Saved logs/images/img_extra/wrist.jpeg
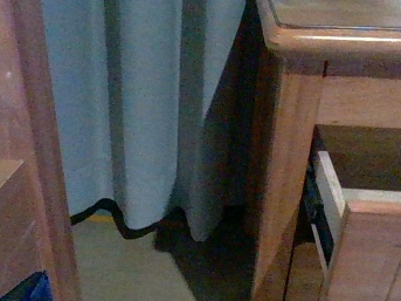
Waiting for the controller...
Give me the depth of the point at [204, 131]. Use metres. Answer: 0.785 m.
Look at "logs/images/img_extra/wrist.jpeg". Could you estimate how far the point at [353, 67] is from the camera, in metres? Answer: 0.414 m from the camera.
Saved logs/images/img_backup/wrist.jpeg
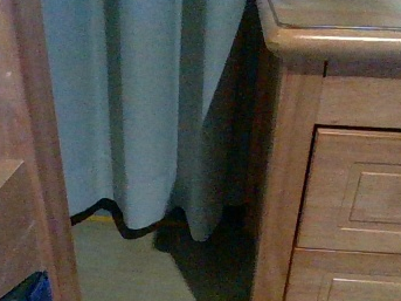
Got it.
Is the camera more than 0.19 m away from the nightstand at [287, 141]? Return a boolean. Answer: true
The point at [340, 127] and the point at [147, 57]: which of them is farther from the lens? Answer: Looks like the point at [147, 57].
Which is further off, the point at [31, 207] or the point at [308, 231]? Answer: Looks like the point at [308, 231].
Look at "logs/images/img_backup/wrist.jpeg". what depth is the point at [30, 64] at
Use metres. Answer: Estimated at 0.379 m.
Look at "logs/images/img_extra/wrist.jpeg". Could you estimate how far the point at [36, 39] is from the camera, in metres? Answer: The camera is 0.396 m from the point at [36, 39].
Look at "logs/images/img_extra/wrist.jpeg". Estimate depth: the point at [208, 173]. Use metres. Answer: 0.820 m.
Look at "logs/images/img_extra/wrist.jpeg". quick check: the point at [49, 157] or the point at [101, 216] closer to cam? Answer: The point at [49, 157] sits closer.
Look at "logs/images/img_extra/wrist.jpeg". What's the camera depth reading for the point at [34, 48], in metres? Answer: 0.390 m from the camera.
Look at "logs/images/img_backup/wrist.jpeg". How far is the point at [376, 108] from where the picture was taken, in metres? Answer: It's roughly 0.429 m from the lens.
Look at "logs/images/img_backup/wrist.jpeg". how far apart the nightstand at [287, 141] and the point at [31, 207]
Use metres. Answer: Somewhere around 0.242 m.
